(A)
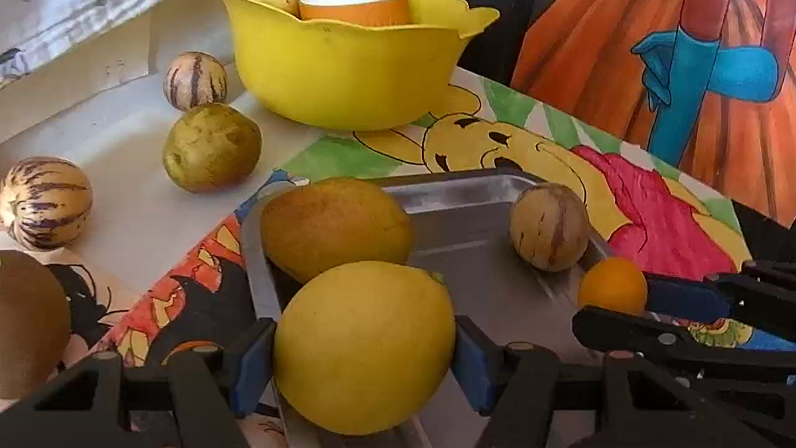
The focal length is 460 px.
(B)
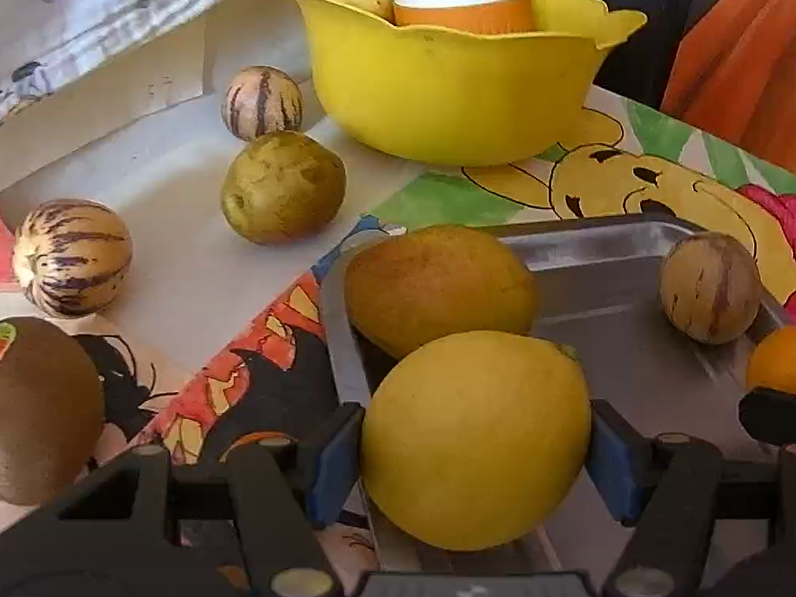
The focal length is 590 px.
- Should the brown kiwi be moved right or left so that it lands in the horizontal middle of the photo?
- right
